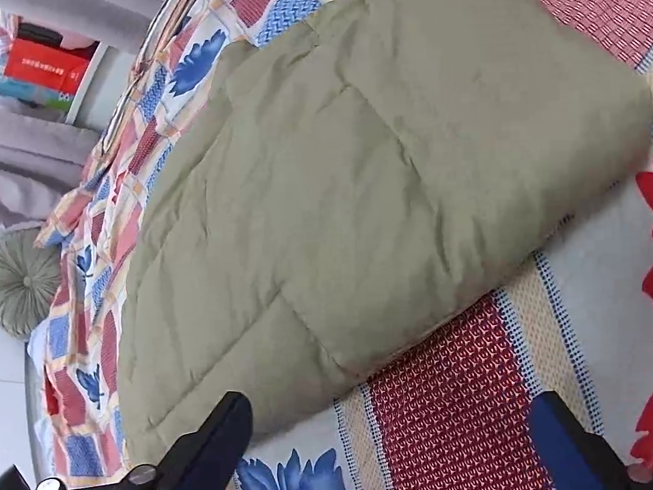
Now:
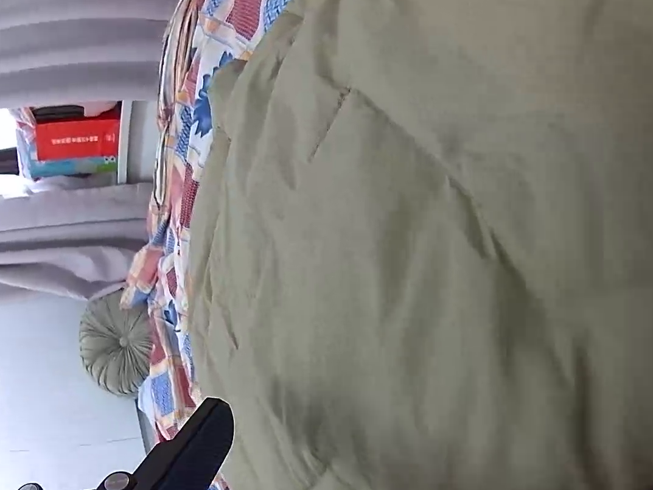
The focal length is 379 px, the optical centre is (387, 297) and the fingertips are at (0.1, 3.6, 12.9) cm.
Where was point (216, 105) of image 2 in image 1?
[221, 70]
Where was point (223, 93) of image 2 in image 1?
[231, 63]
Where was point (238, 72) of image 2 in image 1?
[248, 52]
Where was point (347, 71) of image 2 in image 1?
[354, 78]
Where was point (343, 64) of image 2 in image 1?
[352, 73]
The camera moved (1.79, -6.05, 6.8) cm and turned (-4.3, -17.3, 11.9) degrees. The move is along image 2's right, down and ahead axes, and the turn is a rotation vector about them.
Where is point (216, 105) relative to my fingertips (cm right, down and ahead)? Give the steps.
Match in image 1: (221, 70)
Lens distortion: too large to triangulate
Estimated depth: about 21.8 cm
Right of the camera: about -11.9 cm
Down from the camera: about -13.4 cm
From the fingertips = (right, down, depth) - fingertips = (-11.9, -13.4, 21.8) - (0.1, 3.6, 12.9) = (-12.0, -17.0, 8.9) cm
Between the fingers? no
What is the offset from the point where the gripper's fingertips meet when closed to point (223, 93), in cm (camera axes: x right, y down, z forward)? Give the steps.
Match in image 1: (231, 63)
Lens distortion: too large to triangulate
Estimated depth: about 21.2 cm
Right of the camera: about -11.2 cm
Down from the camera: about -13.9 cm
From the fingertips = (right, down, depth) - fingertips = (-11.2, -13.9, 21.2) - (0.1, 3.6, 12.9) = (-11.3, -17.5, 8.3) cm
Between the fingers? no
